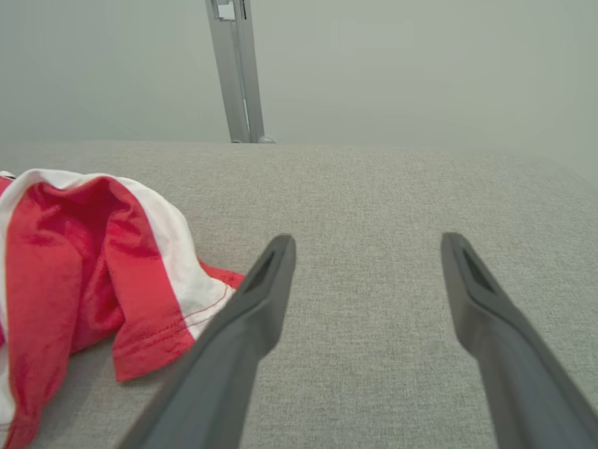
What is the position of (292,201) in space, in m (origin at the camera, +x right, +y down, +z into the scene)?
(-0.006, -0.022, 0.345)

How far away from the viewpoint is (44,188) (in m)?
0.213

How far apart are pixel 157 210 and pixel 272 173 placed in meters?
0.179

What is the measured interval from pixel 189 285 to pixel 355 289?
0.109 metres

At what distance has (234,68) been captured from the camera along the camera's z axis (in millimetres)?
694

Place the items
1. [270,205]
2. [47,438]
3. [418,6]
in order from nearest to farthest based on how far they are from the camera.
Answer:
[47,438]
[270,205]
[418,6]

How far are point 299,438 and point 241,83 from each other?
2.143 ft

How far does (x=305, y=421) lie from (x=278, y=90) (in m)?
0.638

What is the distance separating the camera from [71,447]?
0.193m

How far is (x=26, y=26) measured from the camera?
2.260 ft

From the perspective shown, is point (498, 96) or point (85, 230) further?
point (498, 96)

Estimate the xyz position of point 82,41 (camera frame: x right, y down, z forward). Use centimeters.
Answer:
(-38.7, -32.9, 69.3)

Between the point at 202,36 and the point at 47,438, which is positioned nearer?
the point at 47,438

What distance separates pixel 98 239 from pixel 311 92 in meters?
0.568

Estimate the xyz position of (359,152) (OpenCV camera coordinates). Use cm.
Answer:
(7.4, -8.8, 43.6)

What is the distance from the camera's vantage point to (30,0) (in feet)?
2.175

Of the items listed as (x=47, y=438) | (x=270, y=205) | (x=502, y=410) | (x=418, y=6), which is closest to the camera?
(x=502, y=410)

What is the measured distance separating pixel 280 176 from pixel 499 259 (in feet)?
0.733

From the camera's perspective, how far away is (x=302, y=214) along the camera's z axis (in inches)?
12.85

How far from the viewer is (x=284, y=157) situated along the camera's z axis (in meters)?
0.428

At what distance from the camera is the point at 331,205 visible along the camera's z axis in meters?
0.338

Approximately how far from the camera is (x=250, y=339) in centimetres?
8.3

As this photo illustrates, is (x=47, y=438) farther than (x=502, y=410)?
Yes
